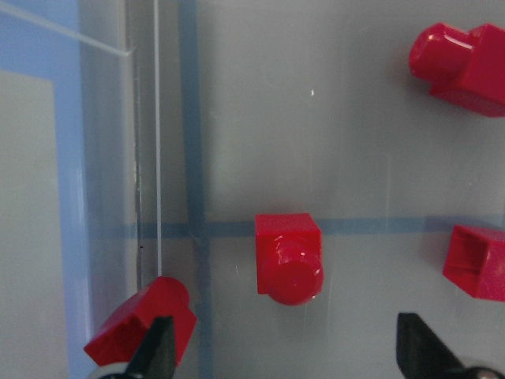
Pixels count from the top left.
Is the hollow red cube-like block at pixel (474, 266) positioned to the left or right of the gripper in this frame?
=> right
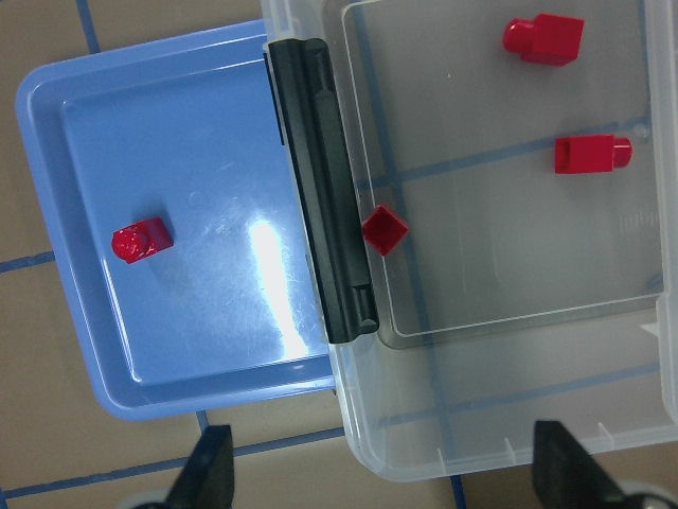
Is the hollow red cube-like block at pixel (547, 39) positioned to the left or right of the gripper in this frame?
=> right
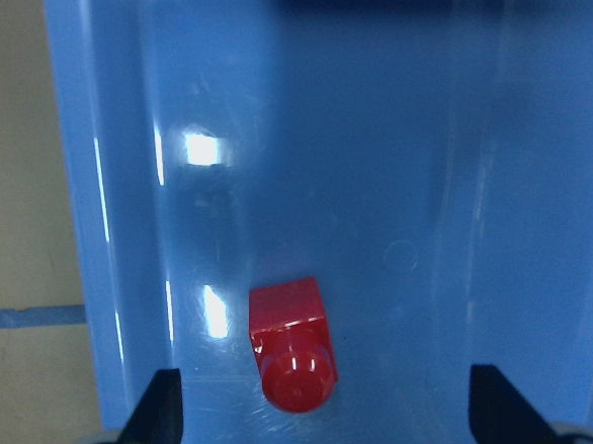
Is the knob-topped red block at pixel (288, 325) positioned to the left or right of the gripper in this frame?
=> left
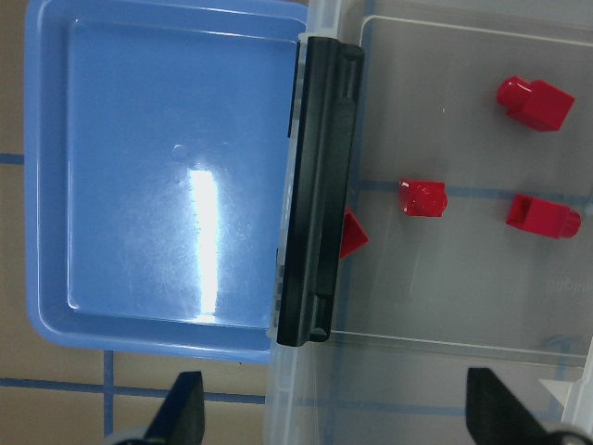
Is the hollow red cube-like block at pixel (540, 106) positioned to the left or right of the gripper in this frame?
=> right
